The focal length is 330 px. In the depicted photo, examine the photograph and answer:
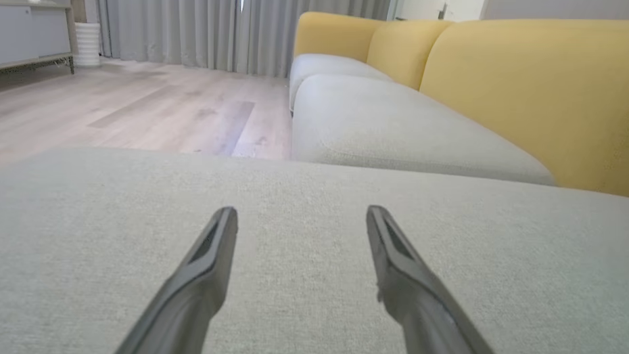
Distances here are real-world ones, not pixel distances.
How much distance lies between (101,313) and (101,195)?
0.160 m

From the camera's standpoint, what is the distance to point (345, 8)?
135.45 inches

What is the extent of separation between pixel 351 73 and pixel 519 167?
1.149 metres

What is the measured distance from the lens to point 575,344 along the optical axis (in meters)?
0.224

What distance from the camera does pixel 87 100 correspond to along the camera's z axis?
6.263ft

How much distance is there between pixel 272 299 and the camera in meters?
0.223

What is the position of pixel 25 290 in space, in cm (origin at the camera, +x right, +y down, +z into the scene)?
(-19.1, 7.5, 20.0)

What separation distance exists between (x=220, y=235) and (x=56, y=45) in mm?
2997

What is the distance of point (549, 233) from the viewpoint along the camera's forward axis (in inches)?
13.91

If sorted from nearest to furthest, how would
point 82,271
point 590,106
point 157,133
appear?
point 82,271, point 590,106, point 157,133

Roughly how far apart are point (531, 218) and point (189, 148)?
1.345 m

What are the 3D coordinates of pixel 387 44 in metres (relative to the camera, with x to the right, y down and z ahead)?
(0.486, -0.890, 2.266)

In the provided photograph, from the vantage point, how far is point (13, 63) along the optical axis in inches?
73.94

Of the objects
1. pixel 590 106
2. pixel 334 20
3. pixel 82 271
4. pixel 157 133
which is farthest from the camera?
pixel 334 20

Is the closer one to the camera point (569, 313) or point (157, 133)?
point (569, 313)

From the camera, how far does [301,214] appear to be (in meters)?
0.324

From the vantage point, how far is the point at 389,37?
2.230 meters

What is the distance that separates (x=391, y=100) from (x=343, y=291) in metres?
0.926

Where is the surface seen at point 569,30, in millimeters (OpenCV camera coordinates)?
(646, -371, 851)

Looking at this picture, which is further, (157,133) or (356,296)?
(157,133)

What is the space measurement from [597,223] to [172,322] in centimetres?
51.1

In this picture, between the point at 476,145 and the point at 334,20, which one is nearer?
the point at 476,145

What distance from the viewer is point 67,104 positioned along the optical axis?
1.785 m
